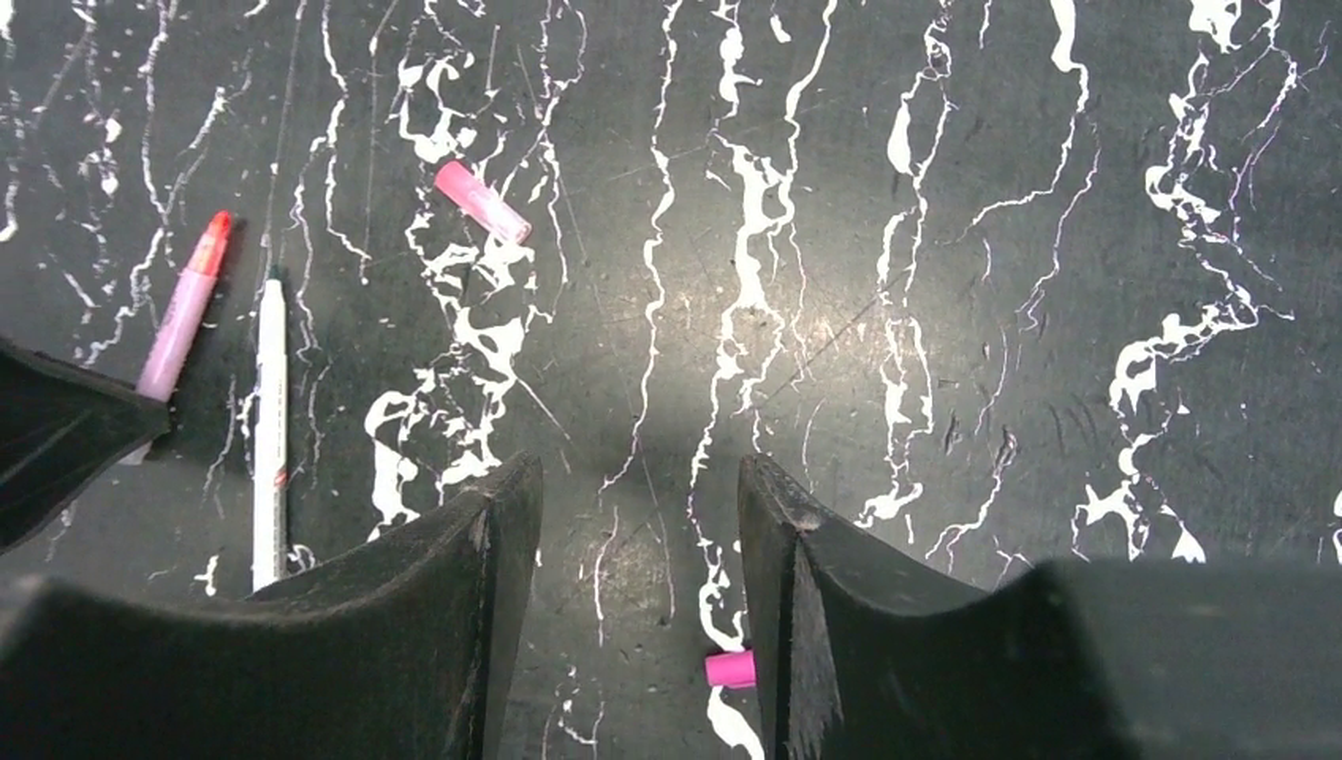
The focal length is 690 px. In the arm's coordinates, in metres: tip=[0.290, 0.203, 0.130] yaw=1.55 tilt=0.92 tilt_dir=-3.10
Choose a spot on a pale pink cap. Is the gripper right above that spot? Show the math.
Pale pink cap: pixel (462, 189)
Spot straight below the gripper: (671, 446)
Error right in the picture ≈ -0.078 m
Error up in the picture ≈ 0.097 m
Picture right, in the arm's axes = (cos(yaw), sin(yaw)) = (cos(1.55), sin(1.55)) = (0.021, 1.000)
Picture up, in the arm's axes = (-sin(yaw), cos(yaw)) = (-1.000, 0.021)
Move = error right × picture right + error up × picture up = -0.078 × (0.021, 1.000) + 0.097 × (-1.000, 0.021) = (-0.099, -0.076) m
New position = tip + move = (0.290, 0.203) + (-0.099, -0.076) = (0.191, 0.127) m
Length of the move = √((-0.099)² + (-0.076)²) = 0.125 m
Lined up (within 0.02 m)? 0.125 ≥ 0.02, so no
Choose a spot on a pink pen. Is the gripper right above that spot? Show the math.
Pink pen: pixel (198, 281)
Spot straight below the gripper: (671, 446)
Error right in the picture ≈ -0.184 m
Error up in the picture ≈ 0.065 m
Picture right, in the arm's axes = (cos(yaw), sin(yaw)) = (cos(1.55), sin(1.55)) = (0.021, 1.000)
Picture up, in the arm's axes = (-sin(yaw), cos(yaw)) = (-1.000, 0.021)
Move = error right × picture right + error up × picture up = -0.184 × (0.021, 1.000) + 0.065 × (-1.000, 0.021) = (-0.069, -0.183) m
New position = tip + move = (0.290, 0.203) + (-0.069, -0.183) = (0.221, 0.020) m
Length of the move = √((-0.069)² + (-0.183)²) = 0.196 m
Lined up (within 0.02 m)? 0.196 ≥ 0.02, so no
